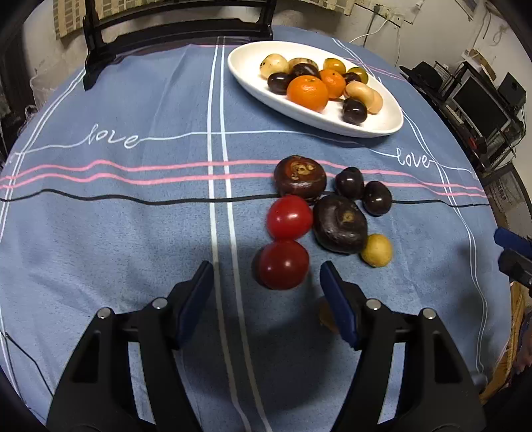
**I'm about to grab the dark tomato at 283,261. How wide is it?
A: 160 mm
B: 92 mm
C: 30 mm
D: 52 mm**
C

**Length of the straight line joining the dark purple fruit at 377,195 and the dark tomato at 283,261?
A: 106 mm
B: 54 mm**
A

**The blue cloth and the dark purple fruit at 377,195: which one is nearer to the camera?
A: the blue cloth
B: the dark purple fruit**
A

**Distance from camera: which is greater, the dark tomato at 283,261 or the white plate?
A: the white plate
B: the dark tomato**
A

